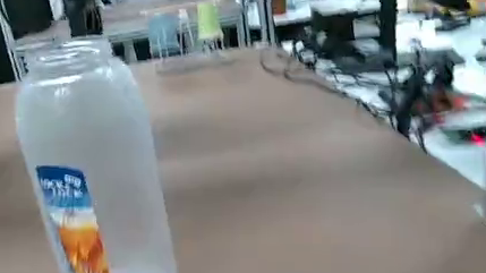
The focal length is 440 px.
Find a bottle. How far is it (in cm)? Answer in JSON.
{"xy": [82, 118], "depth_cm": 26.6}
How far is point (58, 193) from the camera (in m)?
0.28
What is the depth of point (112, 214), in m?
0.29
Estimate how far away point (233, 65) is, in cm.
127.1
